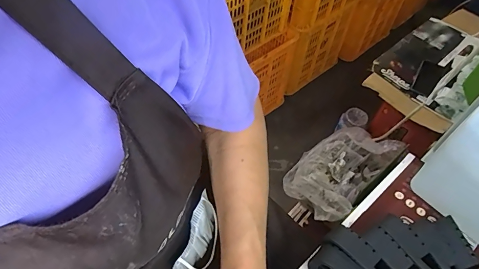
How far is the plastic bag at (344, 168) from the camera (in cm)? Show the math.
Endpoints: (393, 140), (316, 220)
True span ≈ 38.6 cm
Apparent span = √((393 − 316)² + (220 − 140)²) = 111 px
Focal length ≈ 340 px
Distance = focal length × true span ÷ apparent span = 340 × 38.6 ÷ 111 = 118.2 cm
